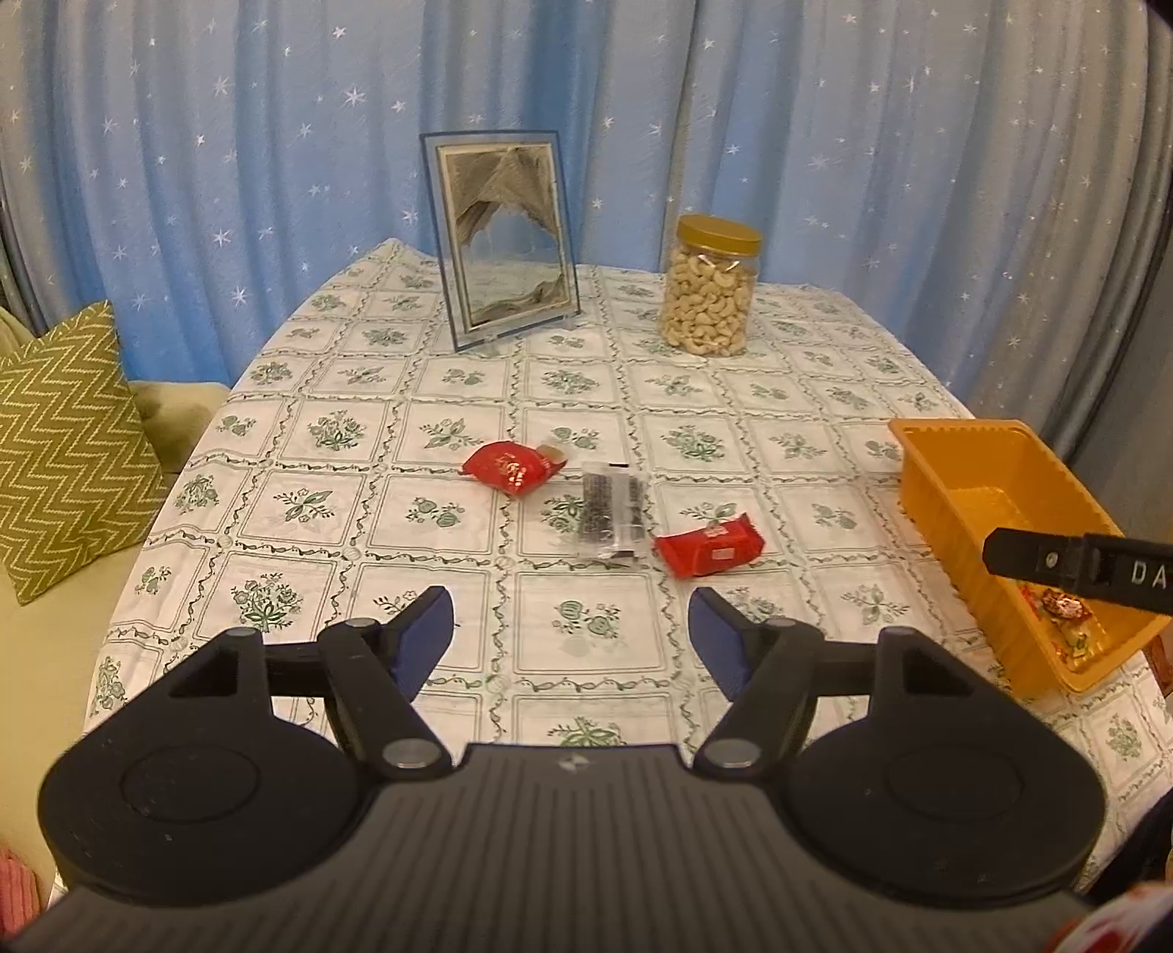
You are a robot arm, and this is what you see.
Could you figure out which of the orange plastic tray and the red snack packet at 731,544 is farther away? Farther: the orange plastic tray
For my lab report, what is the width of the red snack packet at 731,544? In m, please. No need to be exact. It measures about 0.03 m.
